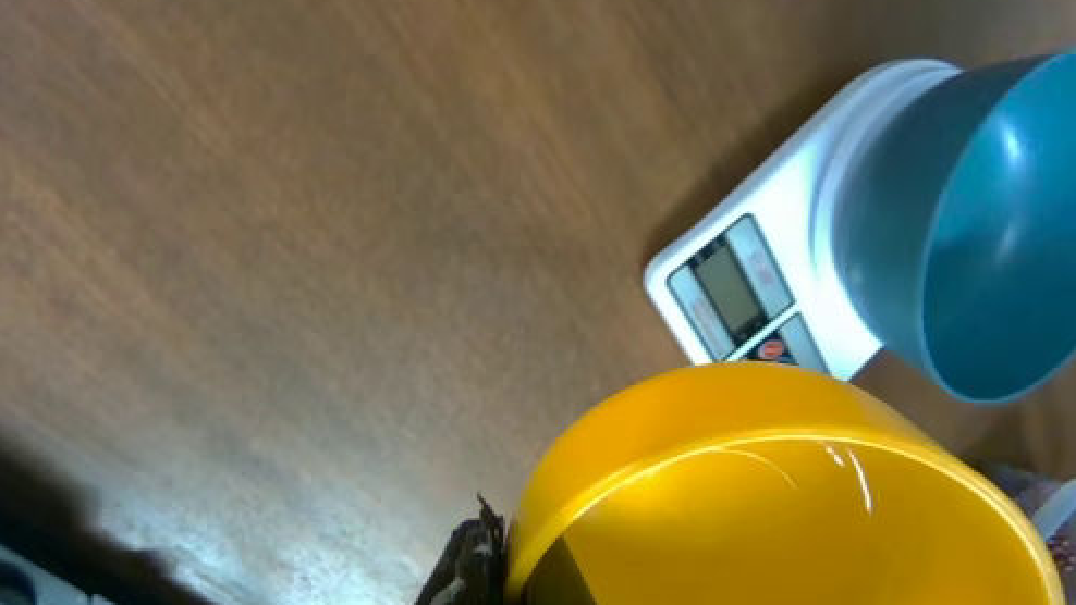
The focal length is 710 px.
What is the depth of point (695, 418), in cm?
8.6
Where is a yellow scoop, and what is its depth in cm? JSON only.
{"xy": [809, 560], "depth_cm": 11.3}
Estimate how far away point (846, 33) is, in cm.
36.8
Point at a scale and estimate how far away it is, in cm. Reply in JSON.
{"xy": [746, 288], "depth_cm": 36.6}
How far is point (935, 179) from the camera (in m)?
0.290
